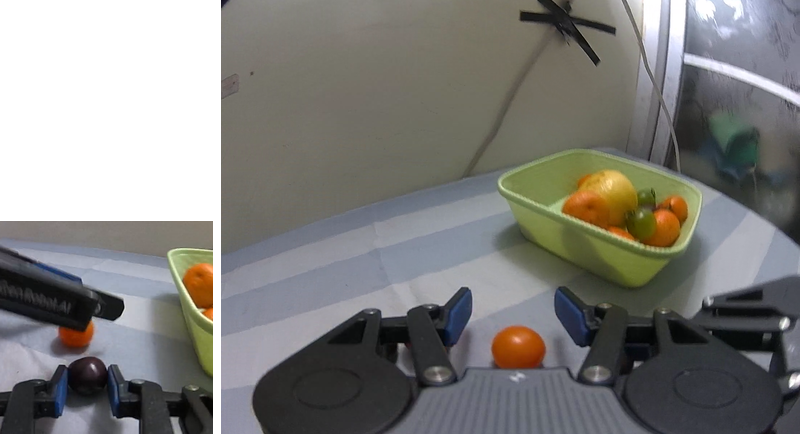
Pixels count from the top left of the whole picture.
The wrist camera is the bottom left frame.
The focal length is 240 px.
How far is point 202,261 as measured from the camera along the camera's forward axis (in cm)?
25.9

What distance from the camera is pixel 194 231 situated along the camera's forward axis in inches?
15.15

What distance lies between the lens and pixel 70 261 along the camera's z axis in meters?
0.371

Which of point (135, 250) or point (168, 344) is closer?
point (168, 344)

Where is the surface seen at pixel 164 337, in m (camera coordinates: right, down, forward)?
(0.050, 0.009, 0.208)

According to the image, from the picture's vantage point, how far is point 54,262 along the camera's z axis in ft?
1.217

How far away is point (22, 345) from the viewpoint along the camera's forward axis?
0.199 meters

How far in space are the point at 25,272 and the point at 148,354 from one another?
0.416 feet

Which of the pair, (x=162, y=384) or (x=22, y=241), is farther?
(x=22, y=241)

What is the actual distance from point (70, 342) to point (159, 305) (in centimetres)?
11.0

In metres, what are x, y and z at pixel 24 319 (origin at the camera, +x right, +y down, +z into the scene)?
(-0.078, -0.007, 0.231)

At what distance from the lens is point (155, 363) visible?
18.2 centimetres

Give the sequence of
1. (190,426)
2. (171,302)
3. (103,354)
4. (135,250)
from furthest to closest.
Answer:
(135,250) → (171,302) → (103,354) → (190,426)

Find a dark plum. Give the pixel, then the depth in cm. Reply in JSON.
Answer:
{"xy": [87, 375], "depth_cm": 13.5}

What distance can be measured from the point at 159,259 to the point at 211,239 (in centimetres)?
10.0

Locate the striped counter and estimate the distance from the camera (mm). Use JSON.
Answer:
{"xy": [159, 315], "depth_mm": 238}

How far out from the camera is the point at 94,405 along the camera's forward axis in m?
0.143

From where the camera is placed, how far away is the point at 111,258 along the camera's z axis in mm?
390

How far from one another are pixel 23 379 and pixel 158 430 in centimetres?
12.6
